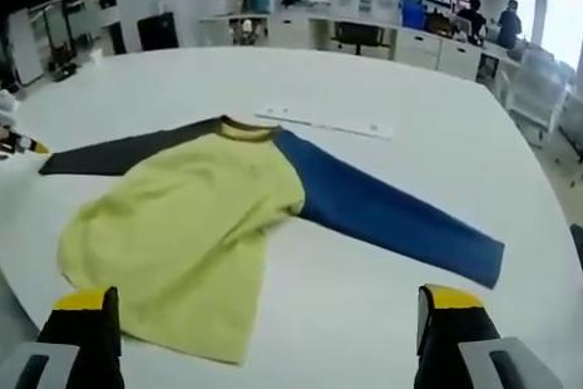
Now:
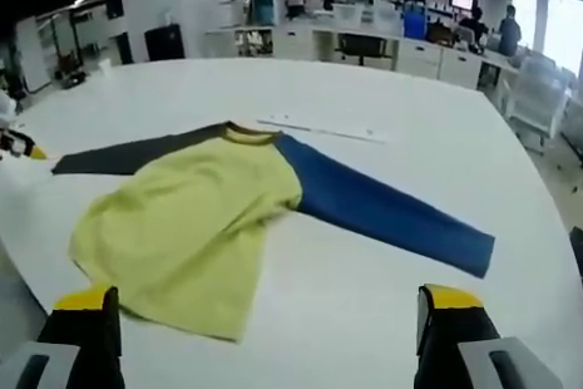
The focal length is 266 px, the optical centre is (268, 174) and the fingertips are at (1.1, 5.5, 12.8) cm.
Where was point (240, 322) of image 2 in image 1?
[241, 344]
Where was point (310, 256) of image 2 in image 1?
[313, 268]
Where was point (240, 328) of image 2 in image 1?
[241, 349]
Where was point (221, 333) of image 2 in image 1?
[221, 356]
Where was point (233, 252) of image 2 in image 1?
[232, 264]
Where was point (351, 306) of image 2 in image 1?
[357, 322]
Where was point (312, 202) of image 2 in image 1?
[315, 207]
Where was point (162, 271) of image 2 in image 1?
[155, 284]
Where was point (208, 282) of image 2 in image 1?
[205, 298]
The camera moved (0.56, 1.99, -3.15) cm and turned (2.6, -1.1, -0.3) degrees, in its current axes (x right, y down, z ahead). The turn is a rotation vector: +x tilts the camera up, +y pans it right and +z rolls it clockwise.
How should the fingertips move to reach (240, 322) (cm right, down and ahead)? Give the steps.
Same point in image 1: (241, 344)
Lens distortion: too large to triangulate
Estimated depth ≈ 25.5 cm
Right of the camera ≈ -3.1 cm
Down from the camera ≈ 16.1 cm
From the fingertips = (right, down, depth) − fingertips = (-3.1, 16.1, 25.5) − (1.1, 5.5, 12.8) = (-4.2, 10.6, 12.7) cm
Would closing now pinch that exact spot? no
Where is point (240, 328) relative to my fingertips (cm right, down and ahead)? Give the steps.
Same point in image 1: (241, 349)
Lens distortion: too large to triangulate
Estimated depth ≈ 25.0 cm
Right of the camera ≈ -3.0 cm
Down from the camera ≈ 16.5 cm
From the fingertips = (right, down, depth) − fingertips = (-3.0, 16.5, 25.0) − (1.1, 5.5, 12.8) = (-4.1, 11.0, 12.2) cm
Would closing now pinch that exact spot? no
